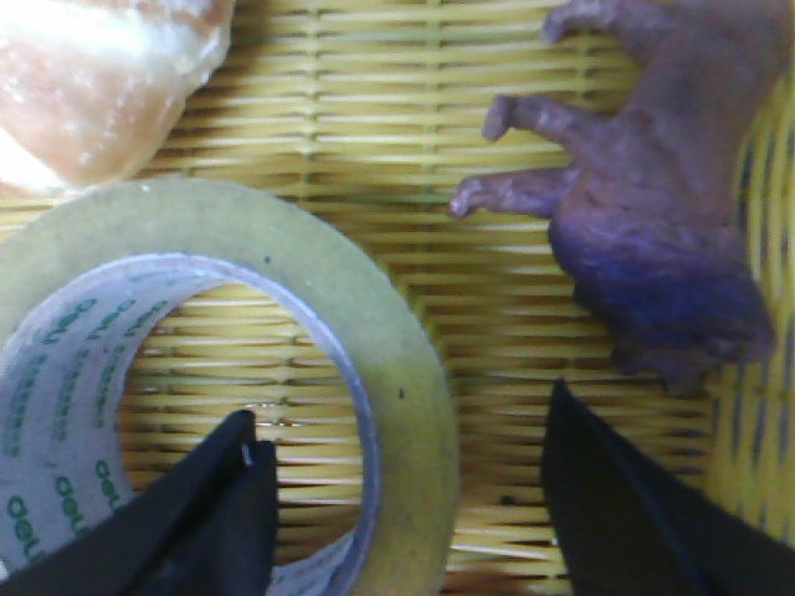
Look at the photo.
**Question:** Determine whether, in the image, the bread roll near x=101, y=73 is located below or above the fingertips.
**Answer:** Above

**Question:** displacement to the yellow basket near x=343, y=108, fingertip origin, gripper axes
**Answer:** Left: 1.7 cm, up: 5.7 cm, forward: 7.3 cm

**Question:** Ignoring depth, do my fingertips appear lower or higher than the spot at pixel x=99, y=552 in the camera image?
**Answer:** Higher

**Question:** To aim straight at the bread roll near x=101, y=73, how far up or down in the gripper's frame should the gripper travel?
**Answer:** Up: 6.7 cm

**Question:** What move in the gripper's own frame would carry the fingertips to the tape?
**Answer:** Left: 6.0 cm, up: 3.1 cm, forward: 1.6 cm

